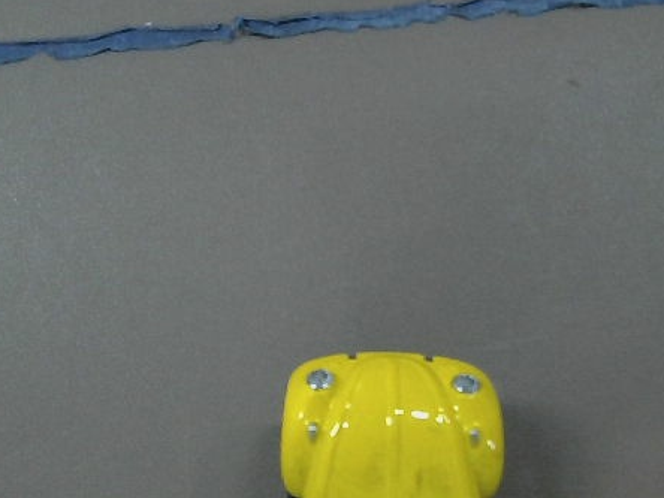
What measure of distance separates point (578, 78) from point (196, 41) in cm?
11.6

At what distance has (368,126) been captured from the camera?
0.20 meters

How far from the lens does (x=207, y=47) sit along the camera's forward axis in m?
0.21

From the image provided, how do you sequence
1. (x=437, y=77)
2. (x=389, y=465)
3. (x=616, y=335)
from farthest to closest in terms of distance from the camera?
(x=437, y=77) → (x=616, y=335) → (x=389, y=465)

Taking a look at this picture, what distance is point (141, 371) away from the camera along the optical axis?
193 mm

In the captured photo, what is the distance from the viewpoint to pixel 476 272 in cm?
19.3

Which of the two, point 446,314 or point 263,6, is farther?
point 263,6

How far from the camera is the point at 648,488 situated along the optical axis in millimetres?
177

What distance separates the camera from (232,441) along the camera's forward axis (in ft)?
0.61

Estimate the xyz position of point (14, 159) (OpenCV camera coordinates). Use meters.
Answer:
(-0.096, -0.027, 0.211)

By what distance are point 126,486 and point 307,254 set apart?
0.258 ft

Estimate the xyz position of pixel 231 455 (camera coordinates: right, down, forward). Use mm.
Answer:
(-27, 55, 186)

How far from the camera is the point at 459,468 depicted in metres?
0.13

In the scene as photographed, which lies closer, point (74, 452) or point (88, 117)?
point (74, 452)

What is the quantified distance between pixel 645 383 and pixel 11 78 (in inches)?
8.10

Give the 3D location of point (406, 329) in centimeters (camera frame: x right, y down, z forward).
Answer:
(2.0, 2.2, 19.1)

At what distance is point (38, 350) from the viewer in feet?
0.65

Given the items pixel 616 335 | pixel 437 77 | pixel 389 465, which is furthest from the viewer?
pixel 437 77

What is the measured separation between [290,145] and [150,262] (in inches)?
2.09

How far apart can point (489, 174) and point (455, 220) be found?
0.02 meters

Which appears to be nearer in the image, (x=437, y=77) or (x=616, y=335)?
(x=616, y=335)

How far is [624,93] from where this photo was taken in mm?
202
